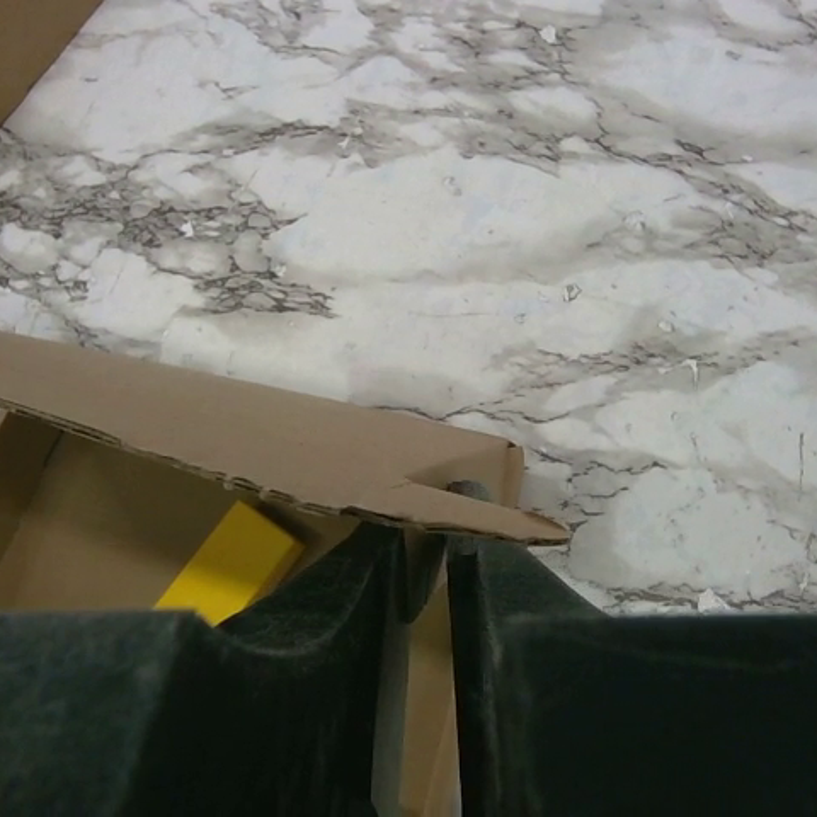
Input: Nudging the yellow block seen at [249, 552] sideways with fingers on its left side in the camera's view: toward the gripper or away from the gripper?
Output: toward the gripper
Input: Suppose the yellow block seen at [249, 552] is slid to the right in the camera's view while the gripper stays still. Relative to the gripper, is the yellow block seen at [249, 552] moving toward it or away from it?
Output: toward it
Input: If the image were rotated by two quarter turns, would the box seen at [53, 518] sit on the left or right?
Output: right
